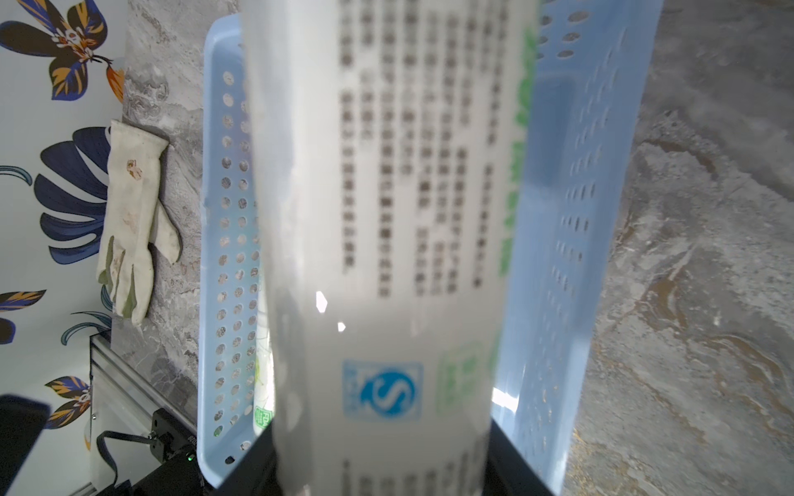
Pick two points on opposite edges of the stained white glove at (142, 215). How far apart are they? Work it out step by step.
True size ≈ 24.2 cm
Endpoints: (132, 322), (150, 134)
Size in pixels = √((150 − 132)² + (322 − 134)²) = 189 px
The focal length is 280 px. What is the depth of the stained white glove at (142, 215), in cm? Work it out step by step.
Depth = focal length × true size ÷ size in pixels = 280 × 24.2 ÷ 189 = 35.9 cm
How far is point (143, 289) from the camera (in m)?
0.383
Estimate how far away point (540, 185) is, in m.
0.191
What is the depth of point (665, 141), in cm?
16.6
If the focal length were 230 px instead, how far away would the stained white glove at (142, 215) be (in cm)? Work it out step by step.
Depth = focal length × true size ÷ size in pixels = 230 × 24.2 ÷ 189 = 29.4 cm
